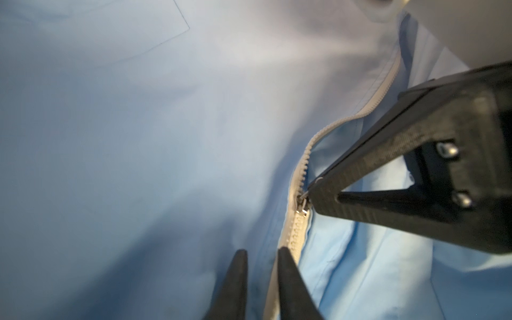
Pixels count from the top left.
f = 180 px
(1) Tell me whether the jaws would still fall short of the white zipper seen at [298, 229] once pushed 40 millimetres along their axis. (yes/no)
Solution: No.
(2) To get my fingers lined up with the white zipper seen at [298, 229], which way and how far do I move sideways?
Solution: 24 millimetres to the right.
